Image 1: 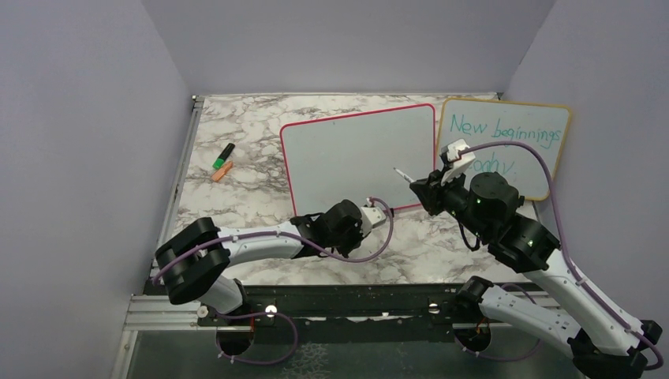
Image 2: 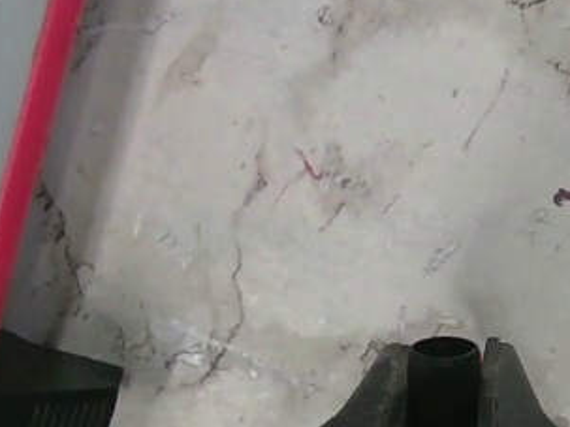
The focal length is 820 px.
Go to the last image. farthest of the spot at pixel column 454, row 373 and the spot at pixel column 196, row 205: The spot at pixel column 196, row 205.
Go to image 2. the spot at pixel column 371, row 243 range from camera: 0.186 m.
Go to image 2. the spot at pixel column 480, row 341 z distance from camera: 0.182 m.
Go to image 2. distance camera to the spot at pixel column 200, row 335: 0.195 m.
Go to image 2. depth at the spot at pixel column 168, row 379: 0.197 m.
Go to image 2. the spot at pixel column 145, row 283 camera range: 0.196 m.
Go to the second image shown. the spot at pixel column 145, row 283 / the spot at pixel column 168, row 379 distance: 0.023 m.
